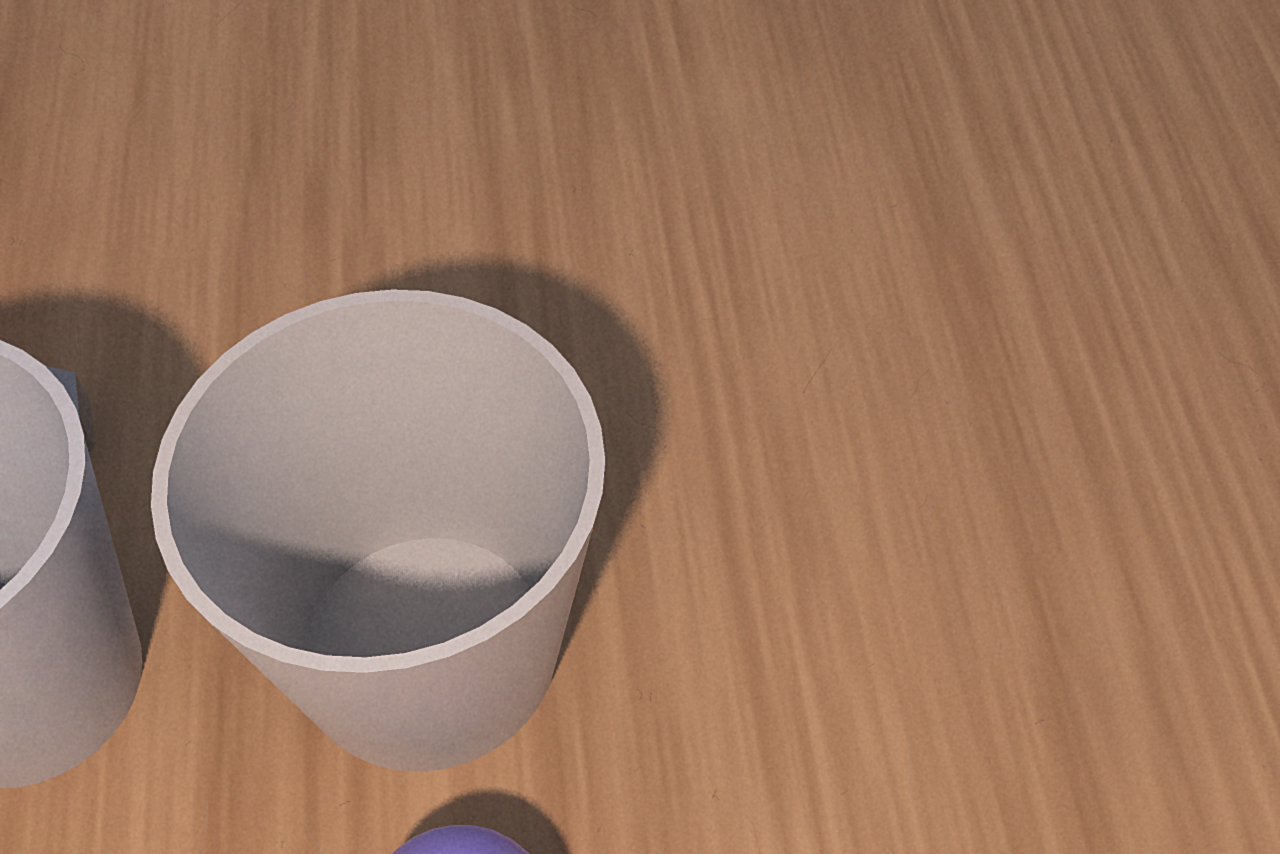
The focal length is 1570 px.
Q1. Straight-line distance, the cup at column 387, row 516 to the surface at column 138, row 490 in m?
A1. 0.070 metres

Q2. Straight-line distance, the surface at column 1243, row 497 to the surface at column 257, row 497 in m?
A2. 0.241 metres

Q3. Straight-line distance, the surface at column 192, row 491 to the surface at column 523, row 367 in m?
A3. 0.071 metres

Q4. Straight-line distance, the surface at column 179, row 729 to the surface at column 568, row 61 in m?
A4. 0.234 metres

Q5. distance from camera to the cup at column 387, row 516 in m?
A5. 0.376 metres

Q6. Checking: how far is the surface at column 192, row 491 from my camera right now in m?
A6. 0.315 metres

